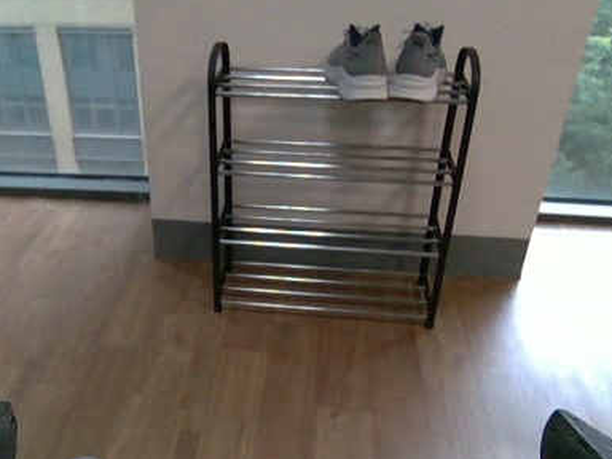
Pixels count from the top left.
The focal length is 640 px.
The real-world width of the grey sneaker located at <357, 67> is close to 0.111 m.
